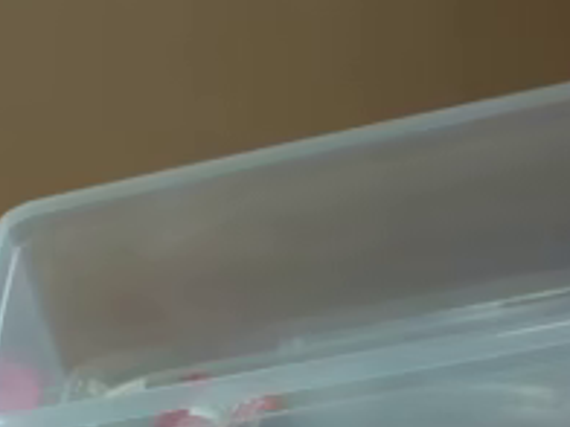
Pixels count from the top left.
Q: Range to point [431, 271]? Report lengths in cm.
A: around 47.7 centimetres
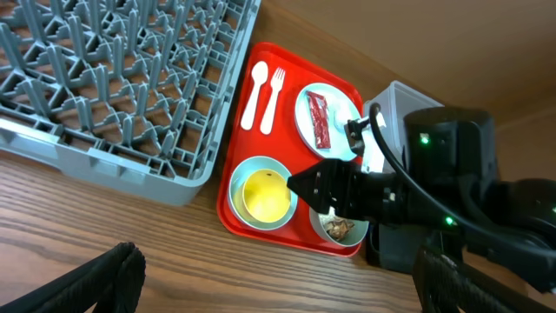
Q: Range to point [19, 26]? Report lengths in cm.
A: around 39.5 centimetres
